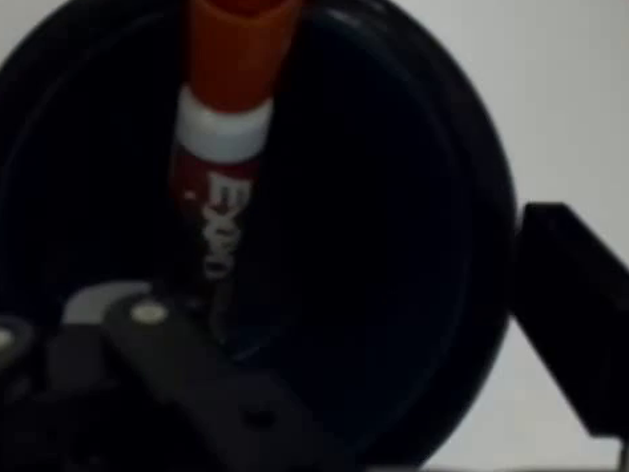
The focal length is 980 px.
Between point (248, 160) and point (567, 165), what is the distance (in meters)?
0.13

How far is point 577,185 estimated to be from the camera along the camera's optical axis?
0.947 feet

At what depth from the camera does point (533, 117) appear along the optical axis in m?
0.28

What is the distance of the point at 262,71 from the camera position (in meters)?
0.16

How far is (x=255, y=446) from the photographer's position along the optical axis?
0.09 metres

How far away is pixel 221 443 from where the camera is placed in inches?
3.66

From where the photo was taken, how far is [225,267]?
0.21 meters

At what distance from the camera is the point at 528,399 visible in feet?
0.95

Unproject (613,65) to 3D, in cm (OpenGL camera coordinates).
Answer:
(8.4, 4.9, -28.9)

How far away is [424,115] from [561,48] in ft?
0.39

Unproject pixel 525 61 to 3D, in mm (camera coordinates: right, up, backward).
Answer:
(58, 49, -282)

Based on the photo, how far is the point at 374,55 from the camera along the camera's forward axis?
0.18 meters

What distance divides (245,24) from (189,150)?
36 millimetres

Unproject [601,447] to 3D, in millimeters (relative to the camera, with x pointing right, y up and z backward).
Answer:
(79, -59, -296)

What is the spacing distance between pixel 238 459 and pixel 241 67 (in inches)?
3.35

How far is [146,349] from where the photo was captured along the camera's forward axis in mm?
116
